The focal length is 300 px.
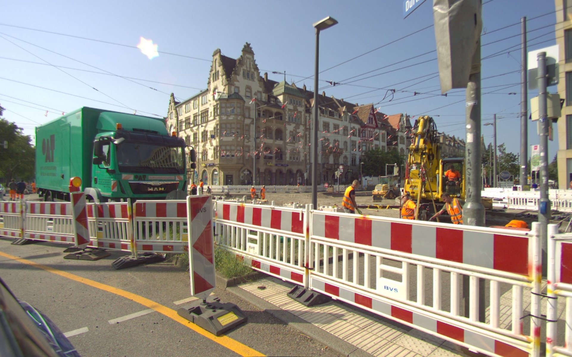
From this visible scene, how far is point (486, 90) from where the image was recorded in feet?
7.87

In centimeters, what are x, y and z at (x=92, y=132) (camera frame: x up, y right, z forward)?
(130, -556, 875)

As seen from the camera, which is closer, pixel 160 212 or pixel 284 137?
pixel 160 212

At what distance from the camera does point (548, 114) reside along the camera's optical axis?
4635 mm

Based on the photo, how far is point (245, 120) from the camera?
52033 millimetres

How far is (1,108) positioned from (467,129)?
79542 millimetres

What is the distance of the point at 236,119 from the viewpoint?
49634mm

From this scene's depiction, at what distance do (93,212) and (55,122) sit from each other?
6.54 metres

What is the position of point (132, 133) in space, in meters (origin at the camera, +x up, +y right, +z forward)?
(1.15, -4.02, 8.02)

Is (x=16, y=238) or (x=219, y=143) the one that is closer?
(x=16, y=238)

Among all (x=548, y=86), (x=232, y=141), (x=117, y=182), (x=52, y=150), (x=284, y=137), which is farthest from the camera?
(x=284, y=137)

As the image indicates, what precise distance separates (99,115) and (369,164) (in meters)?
63.1

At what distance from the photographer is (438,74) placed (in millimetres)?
2356

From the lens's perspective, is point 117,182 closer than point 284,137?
Yes

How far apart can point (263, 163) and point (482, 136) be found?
49804 mm

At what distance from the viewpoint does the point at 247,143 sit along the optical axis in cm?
5224

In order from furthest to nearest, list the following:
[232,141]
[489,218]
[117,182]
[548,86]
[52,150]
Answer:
[232,141]
[52,150]
[117,182]
[548,86]
[489,218]

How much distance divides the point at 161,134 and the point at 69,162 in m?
2.92

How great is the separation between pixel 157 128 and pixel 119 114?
1.09m

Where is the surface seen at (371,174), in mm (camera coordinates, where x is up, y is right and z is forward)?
(626, 20313, 66989)

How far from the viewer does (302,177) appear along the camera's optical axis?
58.3 metres

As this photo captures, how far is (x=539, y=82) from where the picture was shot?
480 centimetres

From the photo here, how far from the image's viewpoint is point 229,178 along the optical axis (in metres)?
50.9
